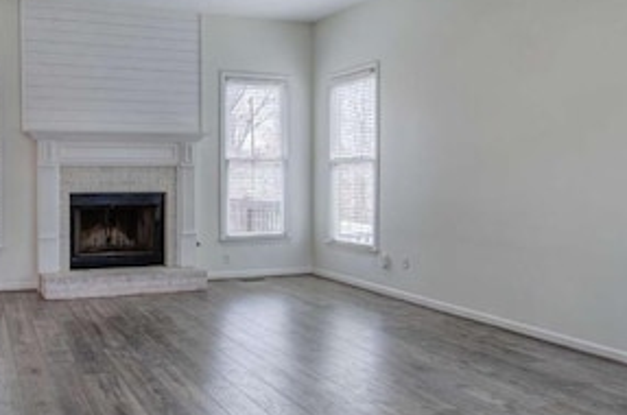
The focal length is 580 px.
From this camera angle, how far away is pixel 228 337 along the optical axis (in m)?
4.27

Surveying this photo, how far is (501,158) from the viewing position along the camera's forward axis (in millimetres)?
5011

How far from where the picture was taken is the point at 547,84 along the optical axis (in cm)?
466

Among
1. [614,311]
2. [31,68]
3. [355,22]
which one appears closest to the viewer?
[614,311]

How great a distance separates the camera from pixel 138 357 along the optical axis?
3.68 meters

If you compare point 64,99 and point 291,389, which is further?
point 64,99

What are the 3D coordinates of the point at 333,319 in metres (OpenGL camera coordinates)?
(0.10, -0.91, -4.96)

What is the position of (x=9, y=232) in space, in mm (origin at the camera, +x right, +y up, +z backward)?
(-3037, -259, -5320)

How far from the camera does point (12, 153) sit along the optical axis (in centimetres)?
530

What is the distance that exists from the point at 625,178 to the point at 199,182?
386 cm

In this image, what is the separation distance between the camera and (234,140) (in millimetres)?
6632

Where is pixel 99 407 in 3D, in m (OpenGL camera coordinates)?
(-1.10, -1.02, -2.84)

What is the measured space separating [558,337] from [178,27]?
4497 mm

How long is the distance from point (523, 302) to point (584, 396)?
1316 mm

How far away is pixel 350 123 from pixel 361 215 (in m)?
1.01

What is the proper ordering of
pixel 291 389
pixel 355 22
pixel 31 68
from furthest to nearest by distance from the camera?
pixel 355 22 > pixel 31 68 > pixel 291 389

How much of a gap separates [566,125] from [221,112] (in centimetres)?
340

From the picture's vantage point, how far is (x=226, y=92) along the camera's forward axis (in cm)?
652

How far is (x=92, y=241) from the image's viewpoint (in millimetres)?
5897

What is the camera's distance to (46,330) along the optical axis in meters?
4.13

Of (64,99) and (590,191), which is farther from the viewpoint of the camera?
(64,99)

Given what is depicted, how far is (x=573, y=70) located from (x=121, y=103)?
13.0 feet
